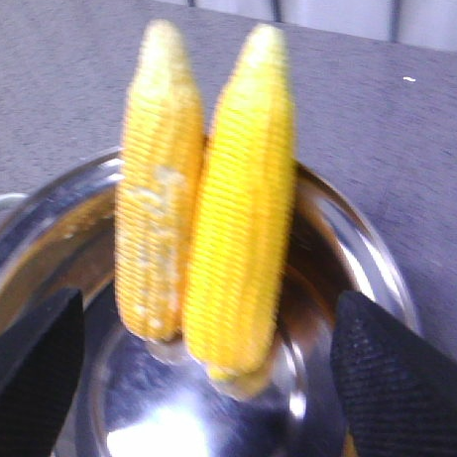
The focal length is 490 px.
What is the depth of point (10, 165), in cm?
52.5
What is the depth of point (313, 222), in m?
0.267
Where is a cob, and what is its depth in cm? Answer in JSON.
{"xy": [246, 188], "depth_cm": 23.9}
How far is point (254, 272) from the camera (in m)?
0.253
